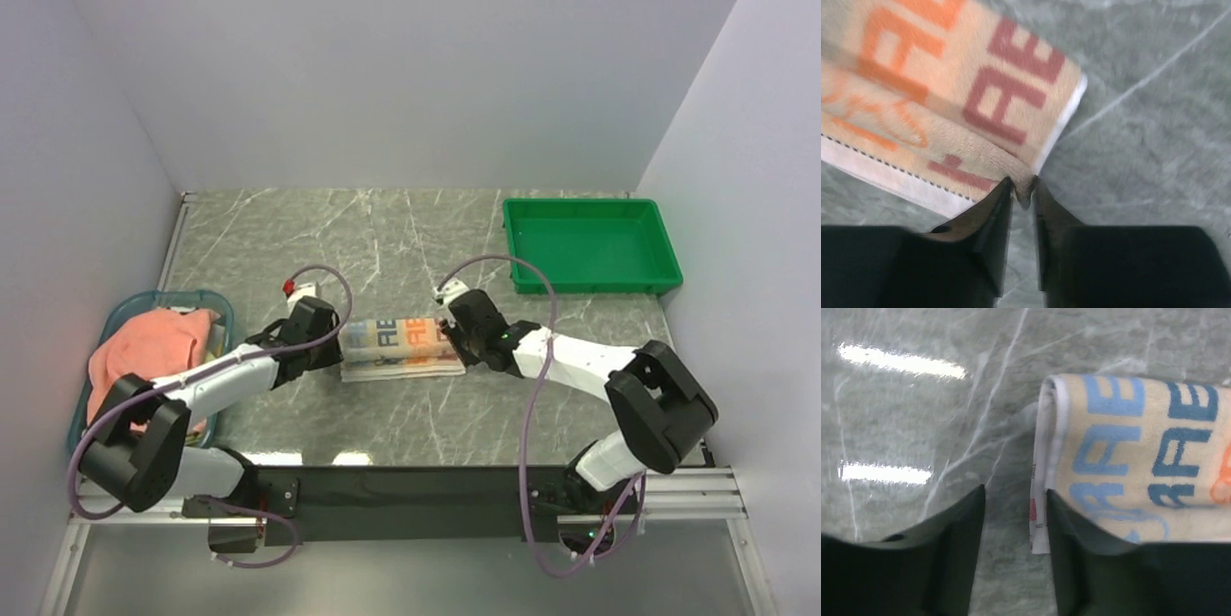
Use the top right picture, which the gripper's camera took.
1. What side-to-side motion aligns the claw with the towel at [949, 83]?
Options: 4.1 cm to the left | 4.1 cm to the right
4.1 cm to the left
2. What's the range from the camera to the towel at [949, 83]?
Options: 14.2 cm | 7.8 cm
14.2 cm
